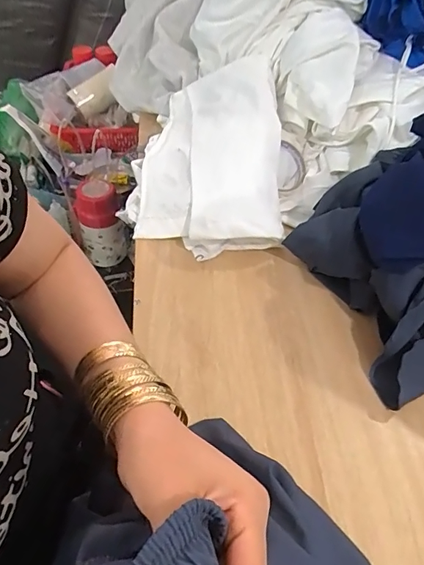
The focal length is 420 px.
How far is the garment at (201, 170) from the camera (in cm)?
64.1
